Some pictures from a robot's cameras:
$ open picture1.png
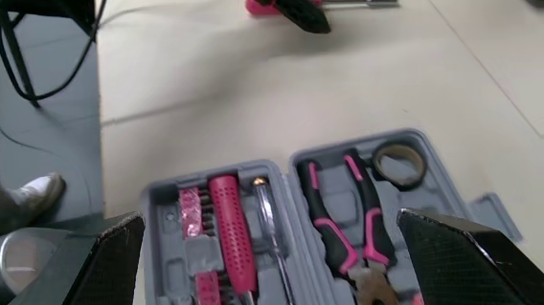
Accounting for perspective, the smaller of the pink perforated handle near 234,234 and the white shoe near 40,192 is the pink perforated handle.
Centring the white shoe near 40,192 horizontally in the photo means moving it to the right.
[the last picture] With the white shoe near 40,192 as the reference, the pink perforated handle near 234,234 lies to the right in the picture.
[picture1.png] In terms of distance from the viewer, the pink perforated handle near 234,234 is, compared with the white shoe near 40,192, closer.
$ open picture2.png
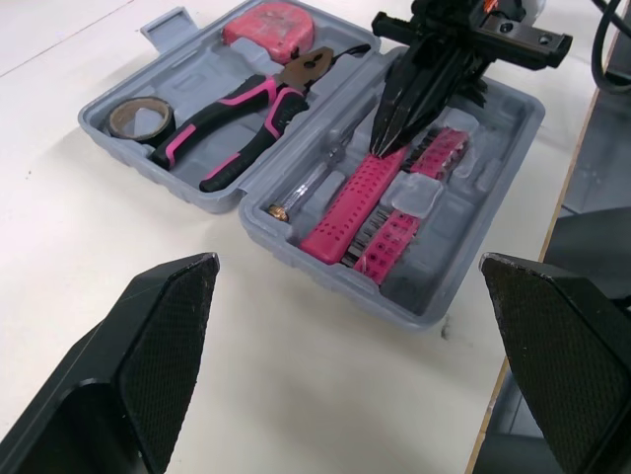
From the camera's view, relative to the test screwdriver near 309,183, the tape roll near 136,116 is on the left.
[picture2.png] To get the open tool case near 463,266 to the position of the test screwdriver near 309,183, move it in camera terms 8.0 cm to the left, 4.7 cm up and 3.2 cm forward.
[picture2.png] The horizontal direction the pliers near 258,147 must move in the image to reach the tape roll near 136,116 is left.
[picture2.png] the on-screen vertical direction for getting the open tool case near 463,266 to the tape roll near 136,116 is up
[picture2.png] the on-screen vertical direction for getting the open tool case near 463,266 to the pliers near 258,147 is up
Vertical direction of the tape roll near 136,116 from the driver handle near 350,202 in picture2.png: up
